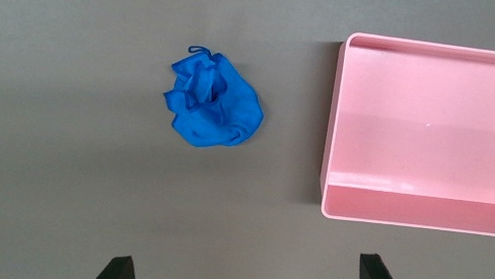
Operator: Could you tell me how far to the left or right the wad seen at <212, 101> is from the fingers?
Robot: 71 mm left
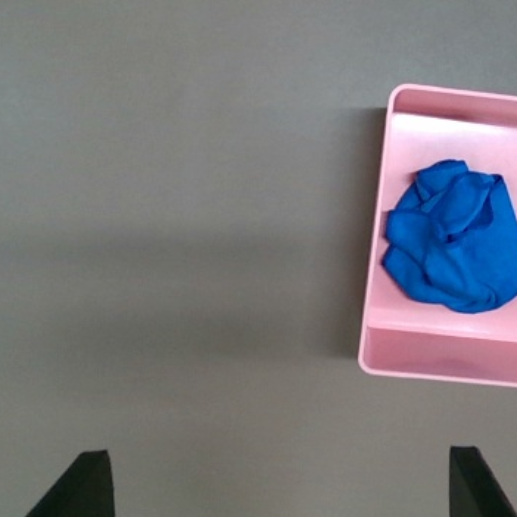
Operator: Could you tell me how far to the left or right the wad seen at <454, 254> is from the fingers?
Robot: 144 mm right
